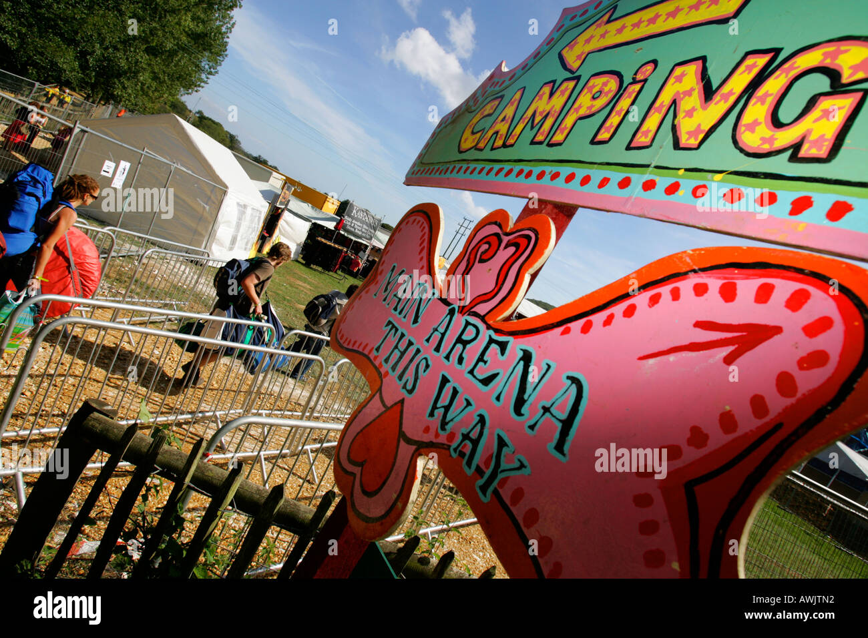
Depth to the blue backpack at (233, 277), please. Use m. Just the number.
4.60
